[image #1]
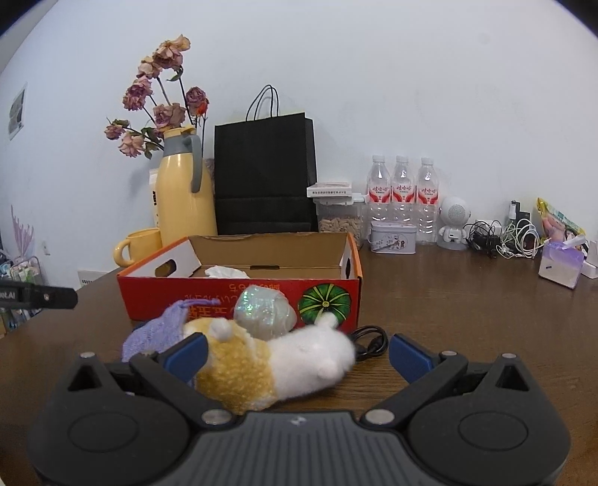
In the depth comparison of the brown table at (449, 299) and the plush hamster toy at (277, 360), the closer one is the plush hamster toy.
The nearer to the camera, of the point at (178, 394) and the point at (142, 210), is the point at (178, 394).
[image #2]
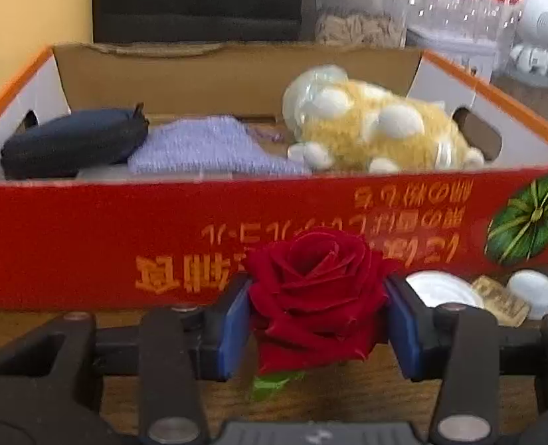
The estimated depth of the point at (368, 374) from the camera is 20.1 cm.
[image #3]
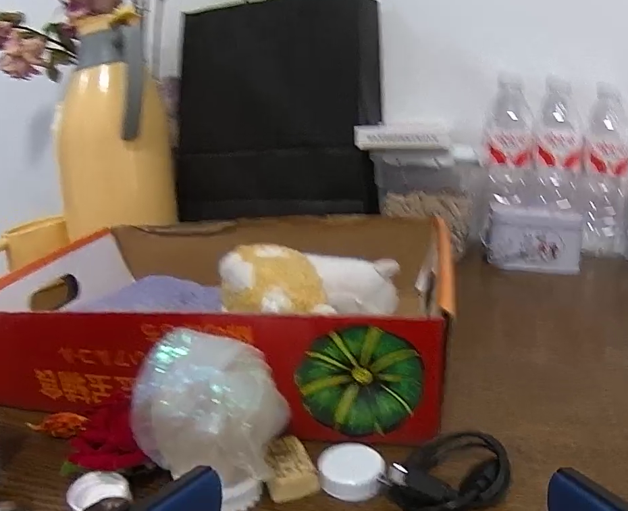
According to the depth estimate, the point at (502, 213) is 51.7 cm from the camera.
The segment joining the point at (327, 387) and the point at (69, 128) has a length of 46.3 cm.
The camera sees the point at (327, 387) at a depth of 22.8 cm.
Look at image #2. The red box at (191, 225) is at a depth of 19.9 cm.
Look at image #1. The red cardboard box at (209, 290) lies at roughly 31.7 cm from the camera.
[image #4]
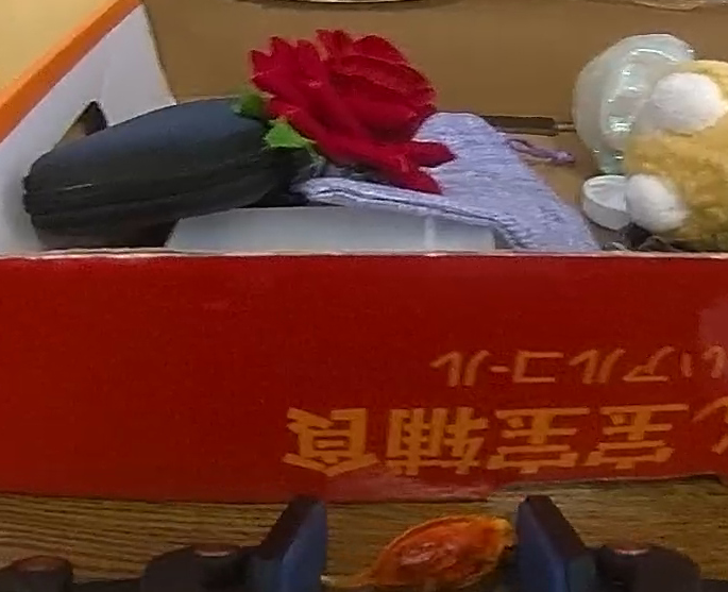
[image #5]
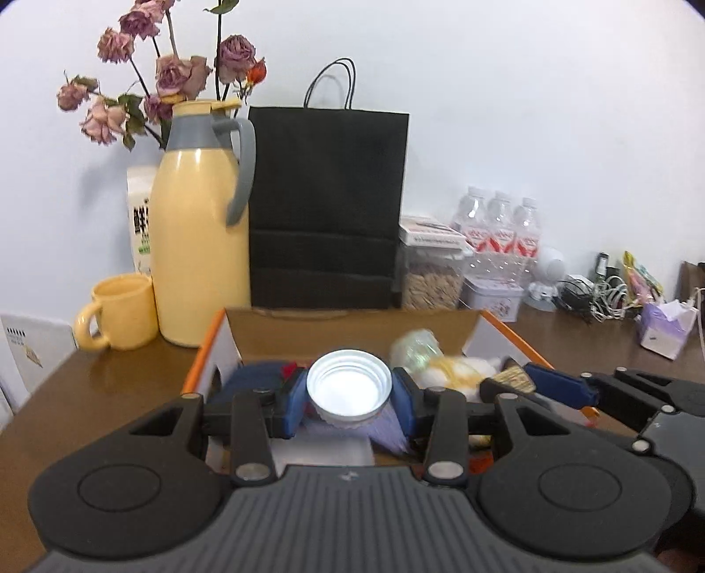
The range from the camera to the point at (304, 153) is 47.1 cm.
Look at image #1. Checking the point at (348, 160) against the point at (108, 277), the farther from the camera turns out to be the point at (348, 160).
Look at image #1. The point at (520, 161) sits 56.4 cm from the camera.
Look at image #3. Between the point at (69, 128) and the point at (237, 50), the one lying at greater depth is the point at (237, 50).
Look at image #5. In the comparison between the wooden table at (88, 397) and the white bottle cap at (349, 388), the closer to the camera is the white bottle cap.
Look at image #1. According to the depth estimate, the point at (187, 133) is 53.6 cm from the camera.
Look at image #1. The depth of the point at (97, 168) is 88.4 cm.
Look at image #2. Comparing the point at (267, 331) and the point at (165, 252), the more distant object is the point at (165, 252).
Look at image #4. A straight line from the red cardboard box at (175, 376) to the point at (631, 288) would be 8.9 cm long.
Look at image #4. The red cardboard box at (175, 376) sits 15.3 cm from the camera.
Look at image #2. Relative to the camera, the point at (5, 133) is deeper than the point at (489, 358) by 17.0 cm.
